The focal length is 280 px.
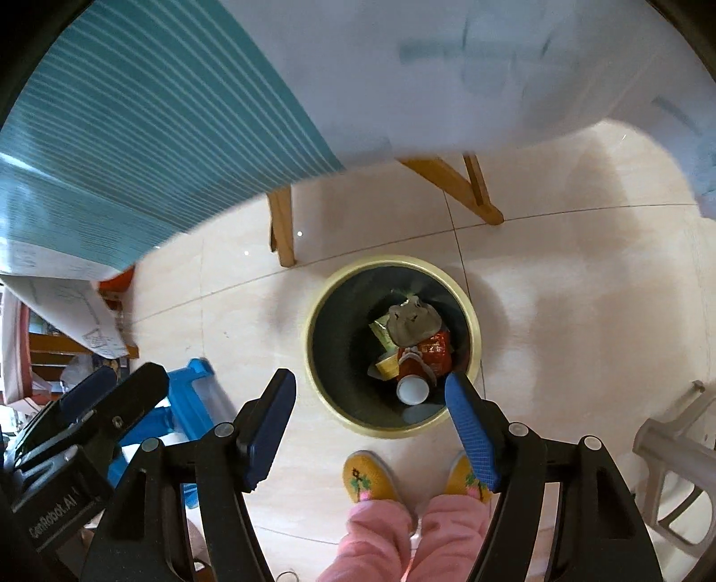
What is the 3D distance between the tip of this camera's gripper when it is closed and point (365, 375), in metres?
0.399

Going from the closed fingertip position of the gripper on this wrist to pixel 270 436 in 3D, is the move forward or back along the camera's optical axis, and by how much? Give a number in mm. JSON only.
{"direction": "back", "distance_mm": 40}

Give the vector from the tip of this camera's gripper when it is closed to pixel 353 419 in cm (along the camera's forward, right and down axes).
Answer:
(20.9, -2.2, 10.7)

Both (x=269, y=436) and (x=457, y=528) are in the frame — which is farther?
(x=457, y=528)

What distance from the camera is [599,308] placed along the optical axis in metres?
0.453

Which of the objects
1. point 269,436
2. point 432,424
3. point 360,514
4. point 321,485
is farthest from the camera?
point 321,485

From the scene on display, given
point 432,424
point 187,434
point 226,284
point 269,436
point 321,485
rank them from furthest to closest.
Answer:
1. point 226,284
2. point 321,485
3. point 187,434
4. point 432,424
5. point 269,436

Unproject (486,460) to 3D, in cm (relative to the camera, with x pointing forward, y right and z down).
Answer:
(7.6, 3.9, 5.0)

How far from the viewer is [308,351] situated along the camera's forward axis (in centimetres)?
37.7

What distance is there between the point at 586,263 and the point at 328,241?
2.024ft

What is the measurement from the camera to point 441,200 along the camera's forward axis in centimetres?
58.2

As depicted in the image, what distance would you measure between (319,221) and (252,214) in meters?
0.245

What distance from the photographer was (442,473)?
52.1cm

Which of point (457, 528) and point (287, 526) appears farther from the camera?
point (287, 526)

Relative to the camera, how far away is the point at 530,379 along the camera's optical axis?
49.3 cm

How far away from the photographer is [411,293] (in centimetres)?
51.4

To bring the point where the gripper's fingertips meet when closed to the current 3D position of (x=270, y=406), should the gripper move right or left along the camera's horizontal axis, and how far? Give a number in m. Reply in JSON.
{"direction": "left", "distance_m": 0.038}

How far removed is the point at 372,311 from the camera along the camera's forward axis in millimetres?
548

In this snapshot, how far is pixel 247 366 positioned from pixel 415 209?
0.589m

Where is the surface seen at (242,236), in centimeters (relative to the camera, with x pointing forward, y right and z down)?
(73.8, -37.6, -21.5)

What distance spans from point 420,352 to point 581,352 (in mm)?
367

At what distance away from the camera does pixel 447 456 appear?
52.4 centimetres

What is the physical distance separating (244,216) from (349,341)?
0.543 m

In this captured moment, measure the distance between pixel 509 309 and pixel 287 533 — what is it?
88.1cm

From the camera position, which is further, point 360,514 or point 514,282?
point 514,282

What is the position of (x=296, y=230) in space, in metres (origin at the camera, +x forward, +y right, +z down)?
(0.682, -0.192, -0.204)

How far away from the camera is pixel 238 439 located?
7.6cm
